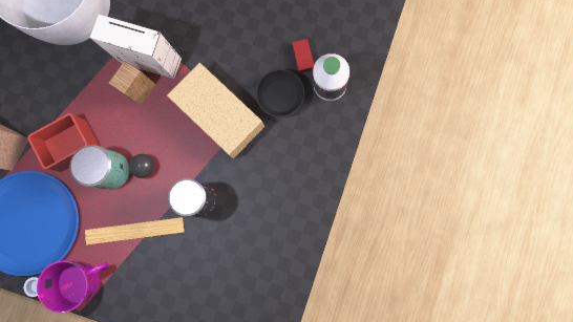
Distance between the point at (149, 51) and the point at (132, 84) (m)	0.093 metres
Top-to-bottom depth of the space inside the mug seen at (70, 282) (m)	0.070 metres
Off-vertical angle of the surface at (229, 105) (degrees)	90 deg
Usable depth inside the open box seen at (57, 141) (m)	0.061 metres
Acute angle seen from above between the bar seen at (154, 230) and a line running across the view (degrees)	7 deg
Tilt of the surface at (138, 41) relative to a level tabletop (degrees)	0 deg
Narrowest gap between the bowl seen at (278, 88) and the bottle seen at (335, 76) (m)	0.020 metres
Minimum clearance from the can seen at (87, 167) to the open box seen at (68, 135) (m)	0.010 metres
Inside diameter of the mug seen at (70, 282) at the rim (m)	0.086 metres
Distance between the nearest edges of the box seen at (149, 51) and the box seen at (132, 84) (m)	0.011 metres
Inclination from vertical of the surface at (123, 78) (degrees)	90 deg
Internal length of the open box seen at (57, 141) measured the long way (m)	0.085 metres
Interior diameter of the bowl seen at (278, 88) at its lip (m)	0.091 metres
